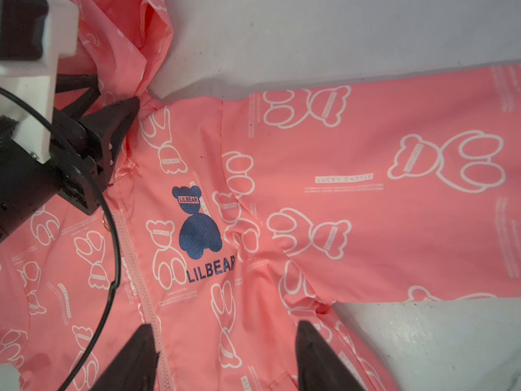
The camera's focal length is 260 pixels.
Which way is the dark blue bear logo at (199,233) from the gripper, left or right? Left
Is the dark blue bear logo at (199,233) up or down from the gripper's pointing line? Down
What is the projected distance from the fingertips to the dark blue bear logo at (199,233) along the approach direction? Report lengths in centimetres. 14.2 cm
